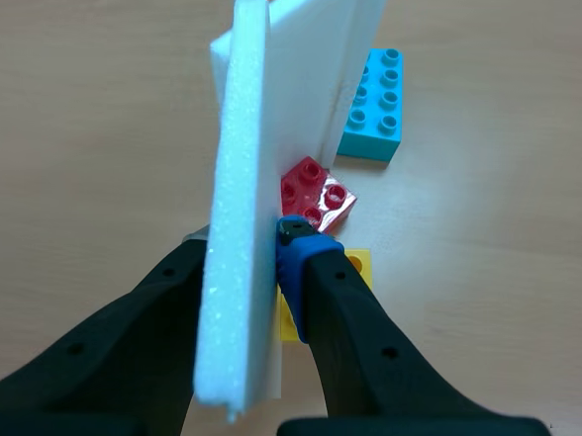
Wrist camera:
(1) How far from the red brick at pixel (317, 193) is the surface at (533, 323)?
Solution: Around 12.6 cm, point to point.
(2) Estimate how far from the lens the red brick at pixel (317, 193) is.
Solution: The depth is 18.7 cm.
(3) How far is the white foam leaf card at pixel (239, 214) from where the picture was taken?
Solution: Looks like 7.0 cm.
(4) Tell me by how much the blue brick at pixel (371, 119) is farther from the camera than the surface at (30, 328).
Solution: Approximately 3.3 cm.
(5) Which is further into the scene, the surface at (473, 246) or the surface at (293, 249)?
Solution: The surface at (473, 246) is the farther one.
